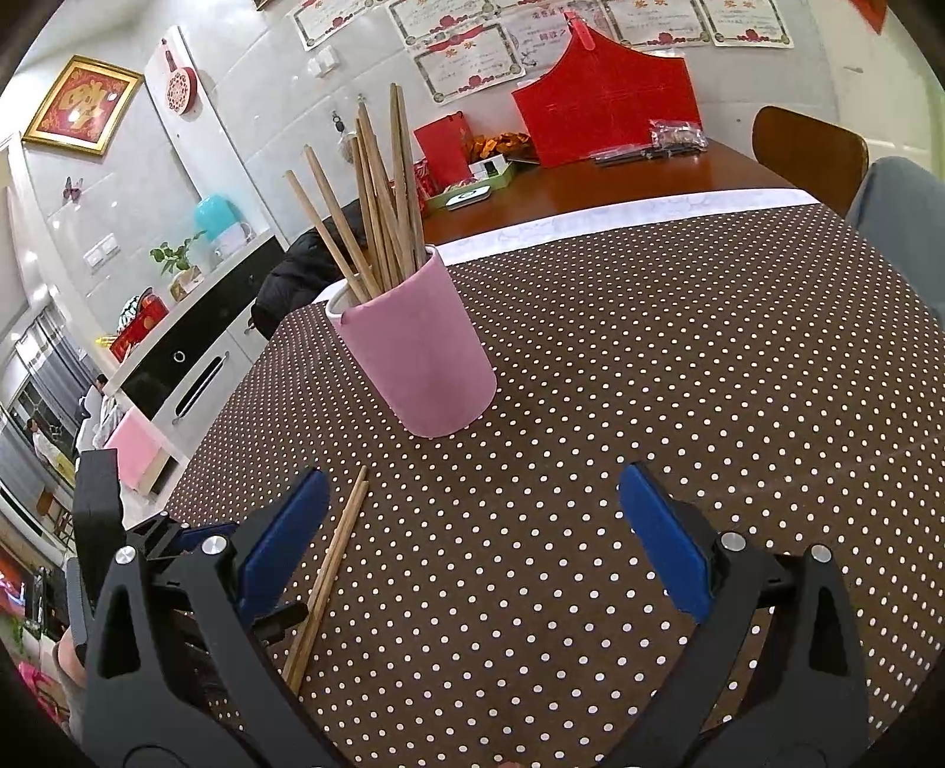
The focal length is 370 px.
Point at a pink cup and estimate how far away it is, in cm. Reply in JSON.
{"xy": [414, 342], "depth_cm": 20.8}
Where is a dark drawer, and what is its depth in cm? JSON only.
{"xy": [162, 369], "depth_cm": 81.9}
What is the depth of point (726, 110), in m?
0.620
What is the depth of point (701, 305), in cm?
23.6
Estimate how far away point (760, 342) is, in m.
0.188
